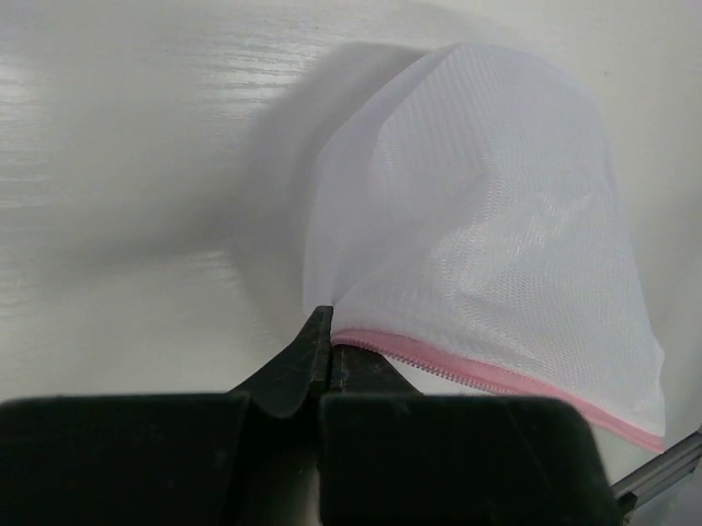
[request] depth from camera for point <626, 29>
[reply] It's 244 mm away.
[request] Need depth of point <201, 201> from the camera.
[reply] The depth is 162 mm.
[request] Camera-wise, point <262, 510> or point <351, 332>, which is closer?
[reply] It looks like point <262, 510> is nearer.
[request] Does point <347, 184> sit beyond the 70 mm mark from the camera?
[reply] yes
[request] closer to camera: point <170, 128> or point <684, 483>?
[reply] Should be point <170, 128>.
[request] Taking depth into account, what's the distance between point <626, 29> and point <347, 184>?
[reply] About 202 mm.
